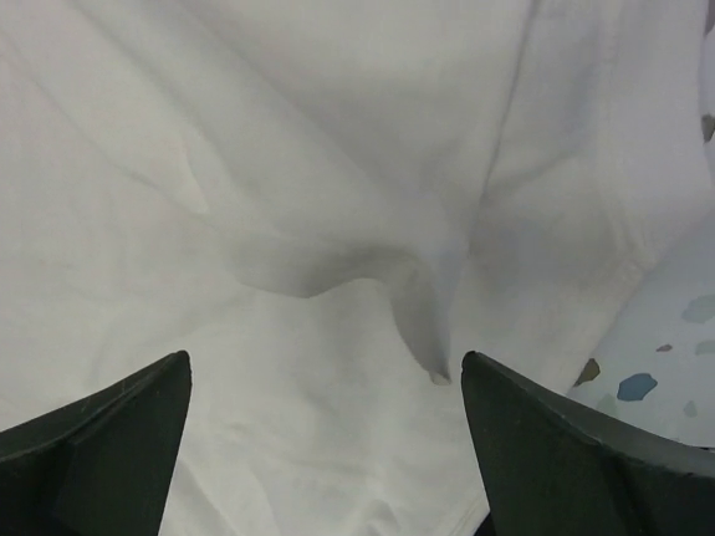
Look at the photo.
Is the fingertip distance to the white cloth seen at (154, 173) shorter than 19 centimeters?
Yes.
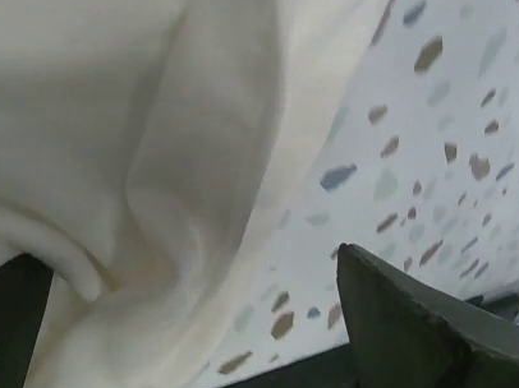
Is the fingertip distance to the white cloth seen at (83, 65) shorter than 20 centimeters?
Yes.
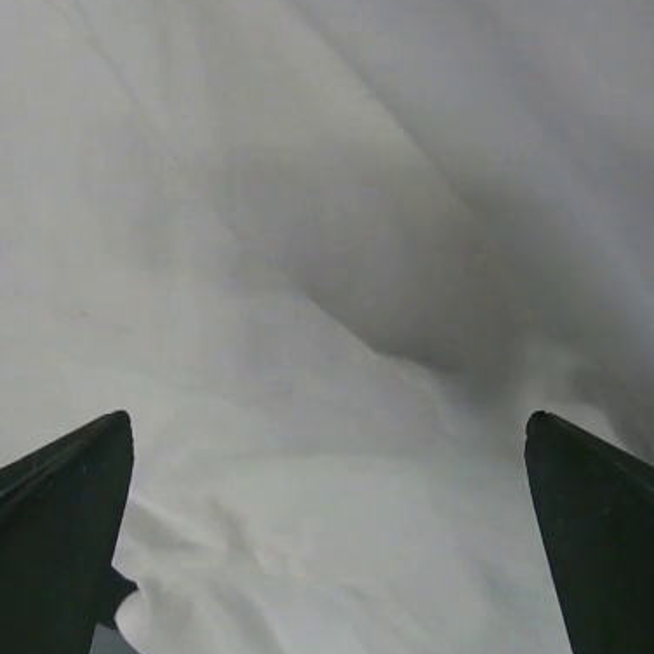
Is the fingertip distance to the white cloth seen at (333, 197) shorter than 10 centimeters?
Yes.
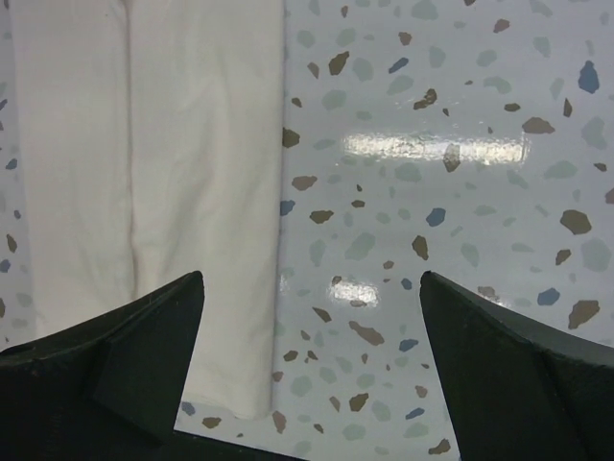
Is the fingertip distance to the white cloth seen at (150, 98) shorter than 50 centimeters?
Yes.
